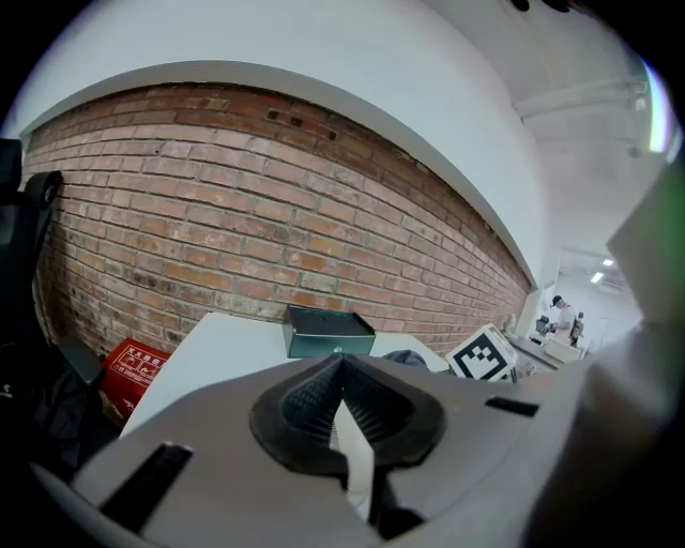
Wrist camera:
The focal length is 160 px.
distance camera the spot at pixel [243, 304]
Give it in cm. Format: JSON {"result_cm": 44.2}
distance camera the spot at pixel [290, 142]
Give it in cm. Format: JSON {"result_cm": 38.6}
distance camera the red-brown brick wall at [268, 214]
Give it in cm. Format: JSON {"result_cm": 41.6}
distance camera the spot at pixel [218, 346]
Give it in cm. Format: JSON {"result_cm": 30.3}
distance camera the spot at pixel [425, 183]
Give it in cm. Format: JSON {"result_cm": 56.1}
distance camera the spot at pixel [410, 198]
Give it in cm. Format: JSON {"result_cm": 55.2}
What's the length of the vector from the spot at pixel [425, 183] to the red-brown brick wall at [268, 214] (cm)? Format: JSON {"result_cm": 59.6}
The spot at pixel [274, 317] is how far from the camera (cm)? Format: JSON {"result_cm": 48.1}
